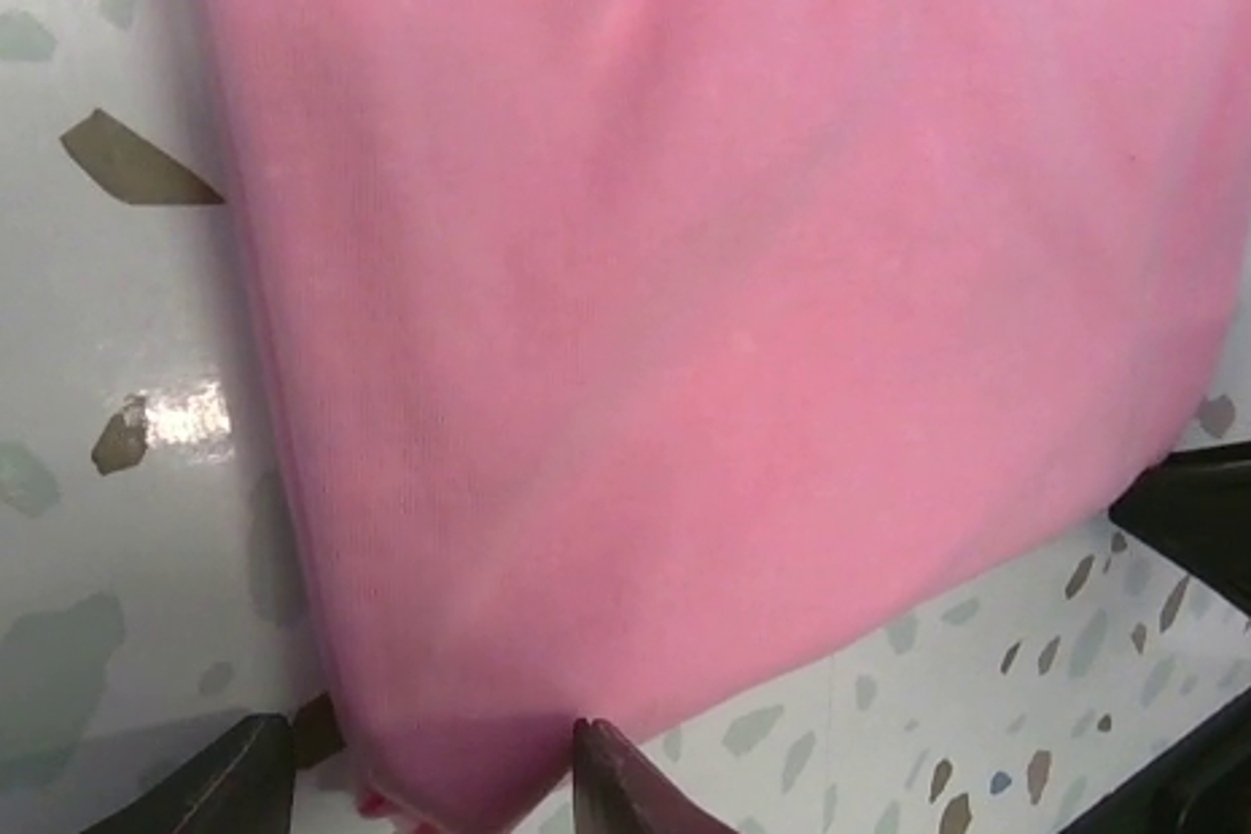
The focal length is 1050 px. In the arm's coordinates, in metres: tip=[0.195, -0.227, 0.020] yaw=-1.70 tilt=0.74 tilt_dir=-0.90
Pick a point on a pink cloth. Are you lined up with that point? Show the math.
Pink cloth: pixel (733, 273)
Spot straight below the gripper: (427, 738)
Error right in the image ≈ 0.051 m
Error up in the image ≈ 0.062 m
Image right, in the arm's axes = (cos(yaw), sin(yaw)) = (cos(-1.70), sin(-1.70)) = (-0.129, -0.992)
Image up, in the arm's axes = (-sin(yaw), cos(yaw)) = (0.992, -0.129)
Move = error right · image right + error up · image up = 0.051 · (-0.129, -0.992) + 0.062 · (0.992, -0.129) = (0.055, -0.059) m
Target = tip + move = (0.195, -0.227) + (0.055, -0.059) = (0.250, -0.286) m
Distance to move = √(0.055² + (-0.059)²) = 0.081 m
Lined up (within 0.02 m)? 0.081 ≥ 0.02, so no
